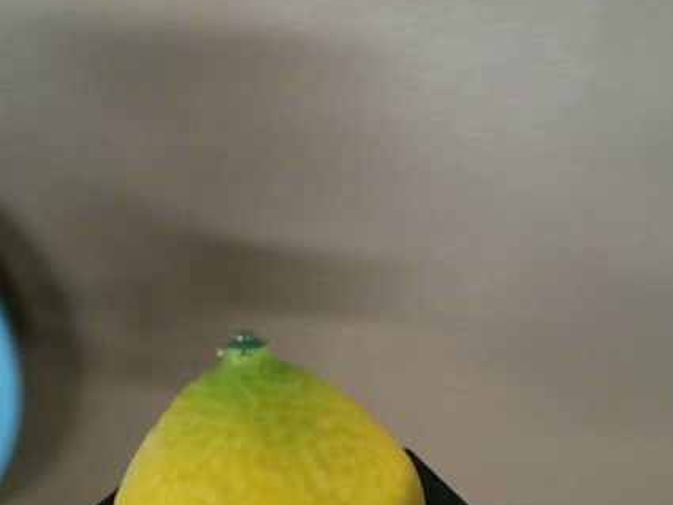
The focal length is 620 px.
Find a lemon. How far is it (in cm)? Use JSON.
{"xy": [268, 499], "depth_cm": 9.7}
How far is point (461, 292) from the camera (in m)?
0.282
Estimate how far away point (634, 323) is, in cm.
28.6
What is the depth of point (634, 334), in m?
0.288
